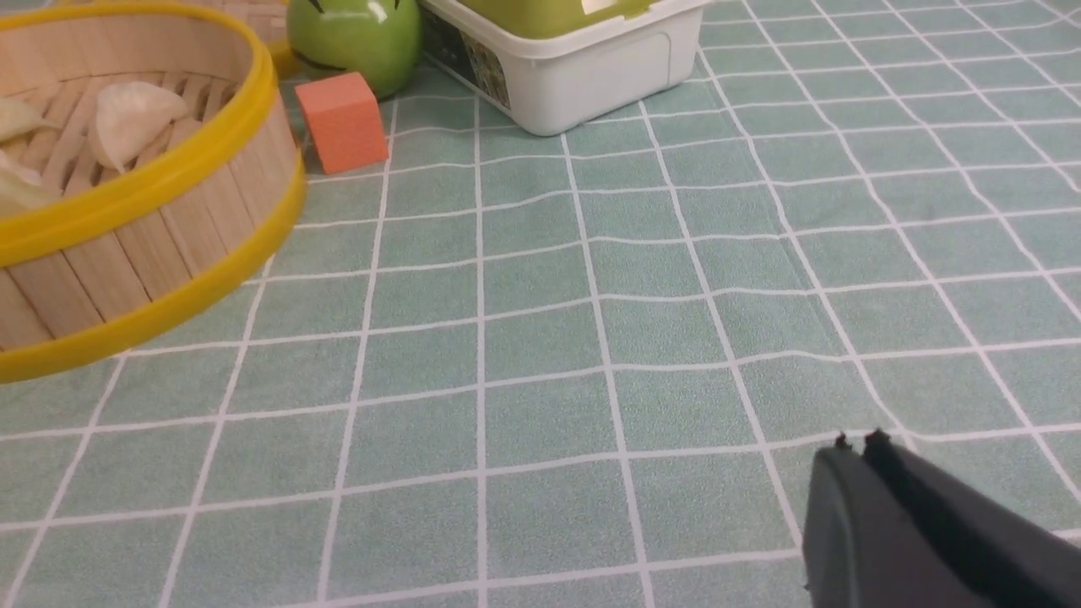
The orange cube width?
Approx. 3.5 cm

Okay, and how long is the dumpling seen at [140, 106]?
Approx. 4.4 cm

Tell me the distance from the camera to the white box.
Approx. 38.5 cm

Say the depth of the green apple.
Approx. 40.2 cm

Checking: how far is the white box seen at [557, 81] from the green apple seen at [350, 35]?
Approx. 11.3 cm

